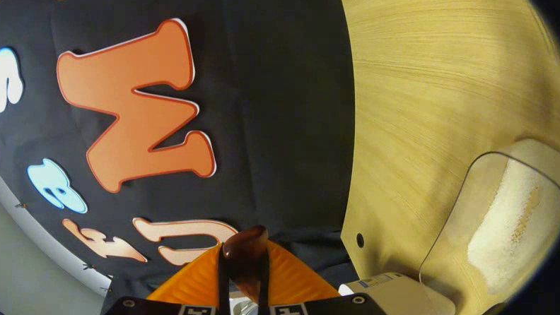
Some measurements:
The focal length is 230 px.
Input: how about the spot at column 241, row 109, is it farther than 90 centimeters from the camera
Return a boolean.
Output: False
Input: how about the spot at column 287, row 284, is it farther than 6.6 centimeters from the camera
Return a boolean.
Output: True
Input: how about the spot at column 377, row 193, is it farther than 100 centimeters from the camera
Return a boolean.
Output: False
Input: how about the spot at column 430, row 143, is it farther than 24 centimeters from the camera
Return a boolean.
Output: True
Input: how about the spot at column 152, row 34, is it farther than 70 centimeters from the camera
Return a boolean.
Output: False
Input: how about the spot at column 188, row 174, is it farther than 100 centimeters from the camera
Return a boolean.
Output: False
